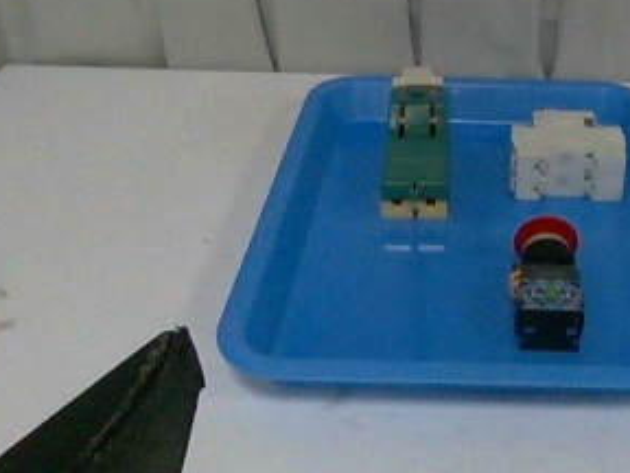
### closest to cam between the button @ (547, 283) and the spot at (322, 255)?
The button @ (547, 283)

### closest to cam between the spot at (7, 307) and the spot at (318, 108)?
The spot at (7, 307)

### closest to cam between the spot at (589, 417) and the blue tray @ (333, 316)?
The spot at (589, 417)

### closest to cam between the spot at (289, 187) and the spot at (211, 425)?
The spot at (211, 425)

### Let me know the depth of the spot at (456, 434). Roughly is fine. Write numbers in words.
Forty-three centimetres

